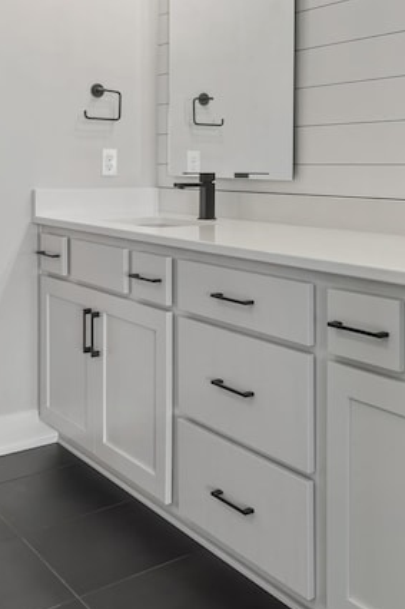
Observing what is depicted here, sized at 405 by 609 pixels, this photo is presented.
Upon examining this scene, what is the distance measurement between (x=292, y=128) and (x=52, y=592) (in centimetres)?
154

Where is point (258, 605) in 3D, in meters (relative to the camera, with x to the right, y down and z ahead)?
(0.14, 0.73, 1.93)

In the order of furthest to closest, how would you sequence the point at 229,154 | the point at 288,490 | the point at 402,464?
the point at 229,154 → the point at 288,490 → the point at 402,464

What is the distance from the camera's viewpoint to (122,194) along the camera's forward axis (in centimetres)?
317

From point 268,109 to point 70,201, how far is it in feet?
3.04

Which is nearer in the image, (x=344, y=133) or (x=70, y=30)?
(x=344, y=133)

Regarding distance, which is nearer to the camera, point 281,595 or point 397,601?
point 397,601

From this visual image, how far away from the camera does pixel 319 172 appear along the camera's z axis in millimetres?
2397

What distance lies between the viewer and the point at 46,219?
9.39 feet

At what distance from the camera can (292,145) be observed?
2483 mm

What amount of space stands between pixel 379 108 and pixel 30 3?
4.88 feet

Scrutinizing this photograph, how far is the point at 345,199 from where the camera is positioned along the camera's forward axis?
230cm

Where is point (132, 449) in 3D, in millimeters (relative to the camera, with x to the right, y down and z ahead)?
(-205, 430, 2363)

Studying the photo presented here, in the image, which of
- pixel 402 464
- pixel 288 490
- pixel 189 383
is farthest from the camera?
pixel 189 383

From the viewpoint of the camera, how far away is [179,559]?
2.17 m

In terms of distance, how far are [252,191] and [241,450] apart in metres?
1.14

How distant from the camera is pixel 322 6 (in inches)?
91.4

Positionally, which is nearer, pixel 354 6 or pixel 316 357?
pixel 316 357

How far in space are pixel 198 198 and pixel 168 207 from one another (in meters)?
0.24

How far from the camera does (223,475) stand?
1.94 m

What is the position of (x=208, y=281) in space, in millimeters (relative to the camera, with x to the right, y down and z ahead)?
(18, -61, 1936)

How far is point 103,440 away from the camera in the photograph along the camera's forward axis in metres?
2.53

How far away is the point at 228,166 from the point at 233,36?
0.47 metres
